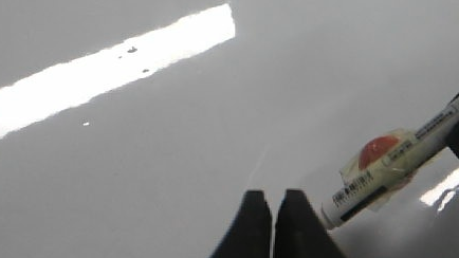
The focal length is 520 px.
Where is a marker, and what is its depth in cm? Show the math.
Pixel: (372, 174)
Endpoints: (394, 131), (420, 166)
Apparent span = √((420 − 394)² + (166 − 131)²) = 44 px
Physical span ≈ 2.2 cm
Distance = focal length × physical span ÷ apparent span = 520 × 2.2 ÷ 44 = 26.0 cm
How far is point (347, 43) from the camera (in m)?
0.376
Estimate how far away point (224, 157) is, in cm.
30.4
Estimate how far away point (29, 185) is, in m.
0.263
